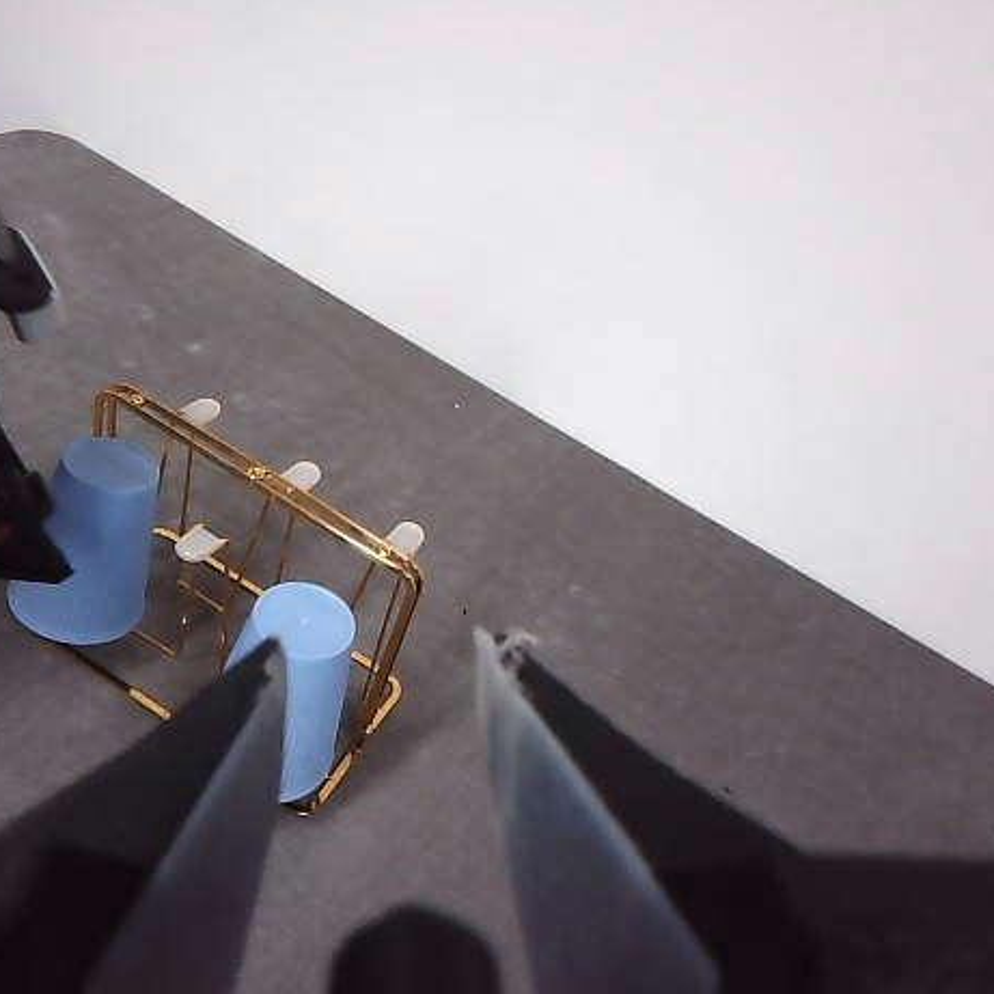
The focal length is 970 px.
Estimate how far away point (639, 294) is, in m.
0.858
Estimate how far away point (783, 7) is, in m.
0.697
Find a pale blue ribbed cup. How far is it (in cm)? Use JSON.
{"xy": [104, 488], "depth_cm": 51.6}
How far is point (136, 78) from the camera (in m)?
1.023
